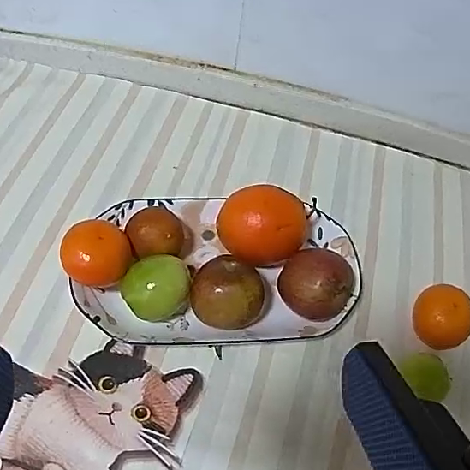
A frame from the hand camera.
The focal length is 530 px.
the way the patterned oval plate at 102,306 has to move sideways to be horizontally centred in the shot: right.
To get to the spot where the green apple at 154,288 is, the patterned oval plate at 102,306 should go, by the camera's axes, 2.0 inches right, 0.9 inches up and 1.3 inches back.
